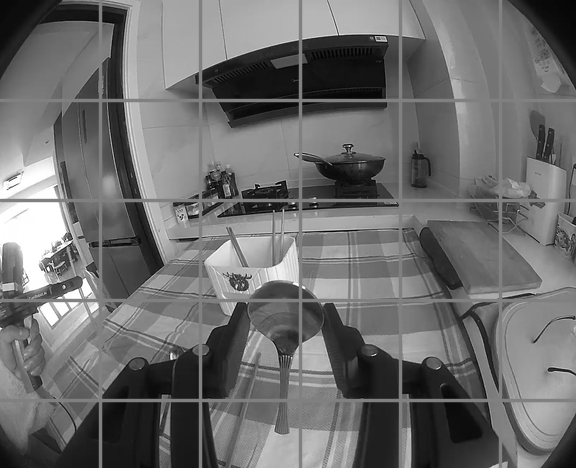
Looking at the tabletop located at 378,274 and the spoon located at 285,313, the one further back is the tabletop.
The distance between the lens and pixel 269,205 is 963 millimeters.
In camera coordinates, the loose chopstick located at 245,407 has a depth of 249 millimeters.
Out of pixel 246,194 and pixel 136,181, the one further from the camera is pixel 246,194.
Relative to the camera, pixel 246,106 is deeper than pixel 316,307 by 891 millimeters.
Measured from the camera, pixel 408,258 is 508 millimeters away.
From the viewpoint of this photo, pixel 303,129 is 1102 millimeters away.
